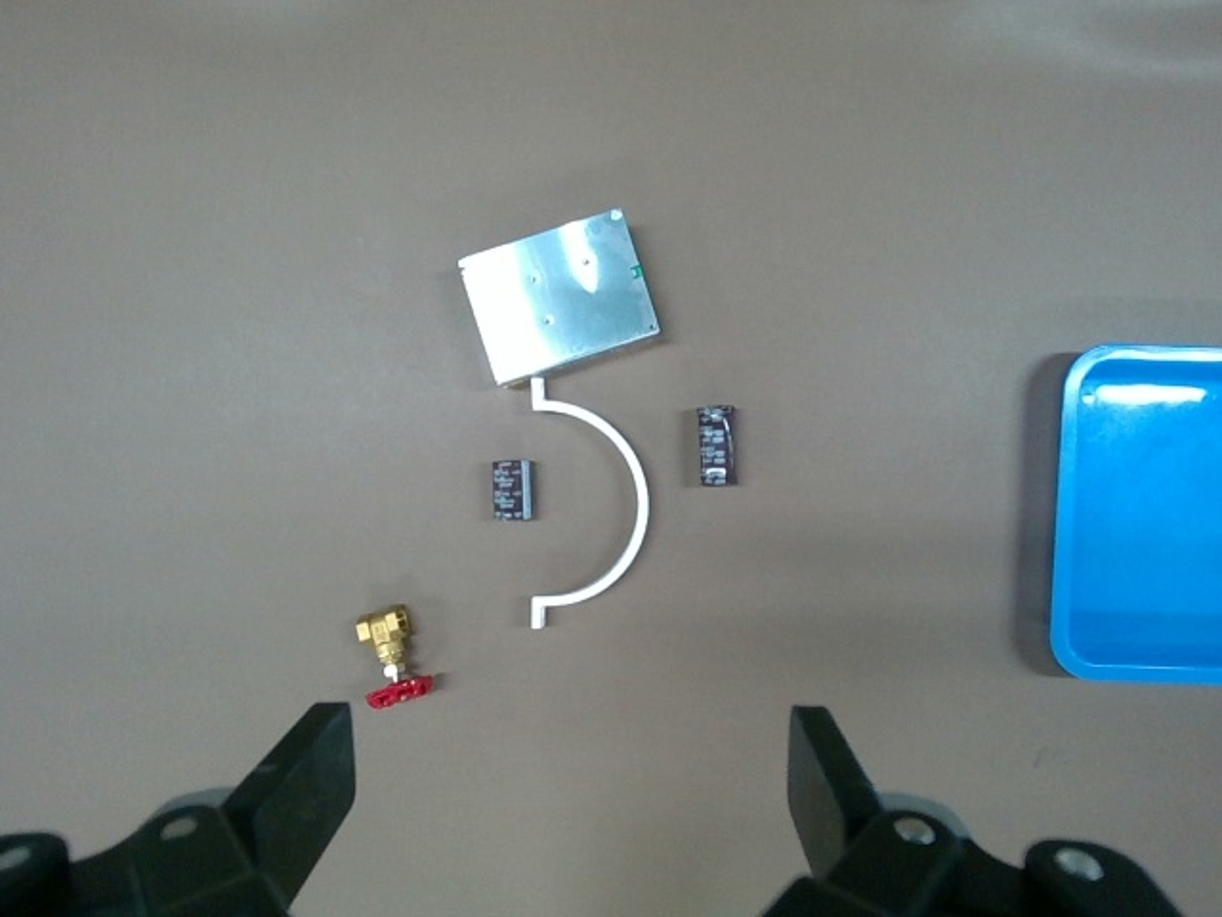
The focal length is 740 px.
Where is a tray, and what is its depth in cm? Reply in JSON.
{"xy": [1138, 488], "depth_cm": 59.9}
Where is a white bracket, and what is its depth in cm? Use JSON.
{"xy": [541, 402], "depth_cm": 57.5}
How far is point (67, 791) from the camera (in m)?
0.61
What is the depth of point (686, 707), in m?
0.61
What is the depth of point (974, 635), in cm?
60.5
